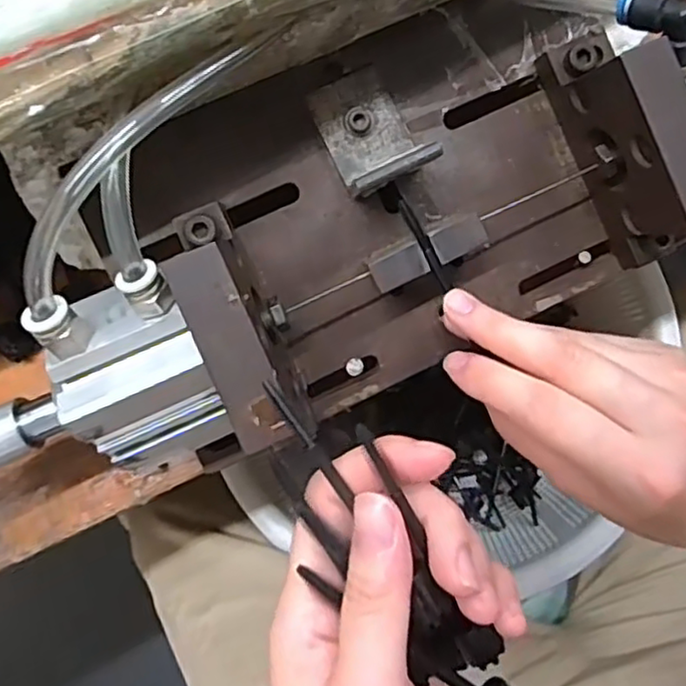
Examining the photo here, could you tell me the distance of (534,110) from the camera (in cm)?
27.6

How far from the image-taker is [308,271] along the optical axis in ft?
0.93

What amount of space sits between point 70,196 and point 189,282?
45mm

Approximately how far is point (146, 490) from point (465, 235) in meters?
0.19

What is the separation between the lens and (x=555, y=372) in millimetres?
228

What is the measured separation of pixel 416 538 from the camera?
209mm

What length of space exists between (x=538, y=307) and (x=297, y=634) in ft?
0.55

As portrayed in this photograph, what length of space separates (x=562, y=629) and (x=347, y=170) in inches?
13.92

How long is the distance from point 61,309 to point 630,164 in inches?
8.46

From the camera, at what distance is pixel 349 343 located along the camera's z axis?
0.959ft

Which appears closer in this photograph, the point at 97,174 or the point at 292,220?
the point at 97,174

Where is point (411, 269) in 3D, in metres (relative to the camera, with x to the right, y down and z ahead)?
(0.029, -0.032, 0.256)

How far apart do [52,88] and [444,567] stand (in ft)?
0.61

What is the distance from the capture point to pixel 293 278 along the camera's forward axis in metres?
0.28

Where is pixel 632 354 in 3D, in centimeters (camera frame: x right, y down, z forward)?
(10.9, 0.2, 23.7)

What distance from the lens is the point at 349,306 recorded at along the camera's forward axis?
28.9 cm

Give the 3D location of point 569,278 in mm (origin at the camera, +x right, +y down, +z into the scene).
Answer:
(108, -33, 294)

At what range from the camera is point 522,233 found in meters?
0.29

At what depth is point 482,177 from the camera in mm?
282

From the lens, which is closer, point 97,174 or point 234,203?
point 97,174
